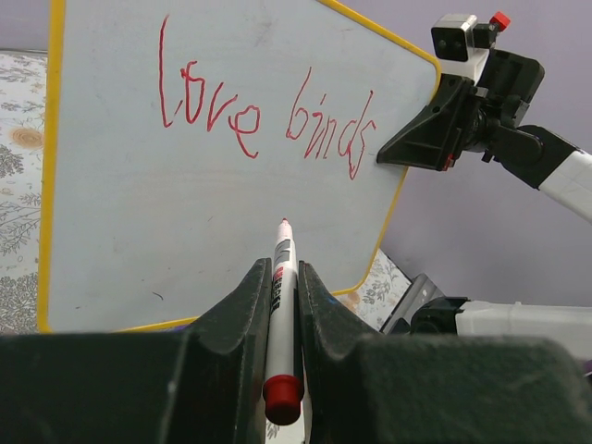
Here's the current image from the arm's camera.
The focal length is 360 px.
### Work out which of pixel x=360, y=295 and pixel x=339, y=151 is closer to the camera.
pixel x=339, y=151

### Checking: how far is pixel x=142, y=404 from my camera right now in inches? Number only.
1.2

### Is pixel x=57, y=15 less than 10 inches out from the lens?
yes

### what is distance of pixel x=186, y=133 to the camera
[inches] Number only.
9.8

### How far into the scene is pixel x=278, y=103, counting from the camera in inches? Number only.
11.1

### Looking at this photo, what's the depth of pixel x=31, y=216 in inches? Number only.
16.2

